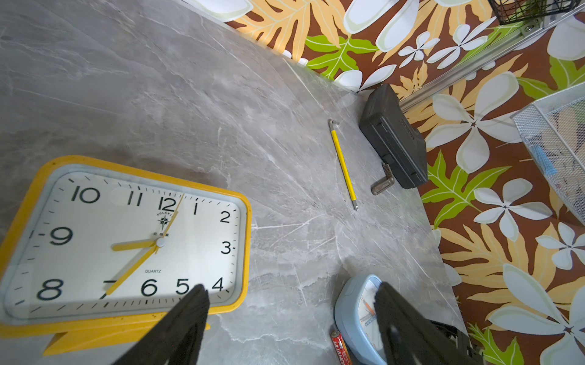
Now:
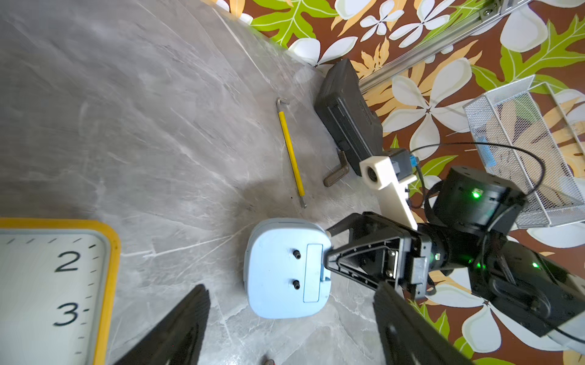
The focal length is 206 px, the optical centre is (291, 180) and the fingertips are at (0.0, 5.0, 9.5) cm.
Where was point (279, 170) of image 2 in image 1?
[334, 177]
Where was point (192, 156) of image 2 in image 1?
[275, 162]
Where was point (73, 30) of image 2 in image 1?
[213, 84]
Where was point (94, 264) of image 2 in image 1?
[236, 221]
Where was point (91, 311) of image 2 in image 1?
[236, 249]
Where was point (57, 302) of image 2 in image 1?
[221, 239]
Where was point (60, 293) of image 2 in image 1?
[222, 234]
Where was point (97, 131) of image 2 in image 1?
[226, 144]
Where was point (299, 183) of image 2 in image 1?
[351, 189]
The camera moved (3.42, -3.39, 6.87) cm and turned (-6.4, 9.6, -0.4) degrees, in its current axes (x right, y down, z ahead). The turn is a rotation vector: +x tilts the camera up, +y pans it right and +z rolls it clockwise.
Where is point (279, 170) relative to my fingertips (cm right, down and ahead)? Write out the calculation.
Same point in image 1: (334, 177)
Lens distortion: small
Corrected for the turn = (334, 177) rotated by (6.4, -9.6, 0.4) degrees = (299, 154)
Disparity in x = 299 - 279 = 20 px
Pixels from centre = 299 - 291 = 8 px
Depth = (focal length * move right - pixels from centre * move ahead) / disparity = (206 * 3.42 - 8 * 6.87) / 20 = (704.52 - 54.96) / 20 = 649.56 / 20 = 32.5 cm
Right of the camera = (x - centre x) * depth / focal length = (279 - 291) * 32.5 / 206 = -1.9 cm
Down from the camera = (y - centre y) * depth / focal length = (170 - 180) * 32.5 / 206 = -1.6 cm
Offset = (right, down, depth) - fingertips = (-1.9, -1.6, 32.5) - (0.0, 5.0, 9.5) = (-1.9, -6.6, 23.0) cm
If I closed now, would that point be between the fingertips? no
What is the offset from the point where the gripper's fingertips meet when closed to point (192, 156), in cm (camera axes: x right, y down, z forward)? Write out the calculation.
Same point in image 1: (275, 162)
Lens distortion: small
Corrected for the turn = (275, 162) rotated by (6.4, -9.6, 0.4) degrees = (239, 137)
Disparity in x = 239 - 192 = 47 px
Pixels from centre = 239 - 291 = -52 px
Depth = (focal length * move right - pixels from centre * move ahead) / disparity = (206 * 3.42 - (-52) * 6.87) / 47 = (704.52 - (-357.24)) / 47 = 1061.76 / 47 = 22.6 cm
Right of the camera = (x - centre x) * depth / focal length = (192 - 291) * 22.6 / 206 = -10.9 cm
Down from the camera = (y - centre y) * depth / focal length = (156 - 180) * 22.6 / 206 = -2.6 cm
Offset = (right, down, depth) - fingertips = (-10.9, -2.6, 22.6) - (0.0, 5.0, 9.5) = (-10.9, -7.6, 13.1) cm
If I closed now, would that point be between the fingertips? no
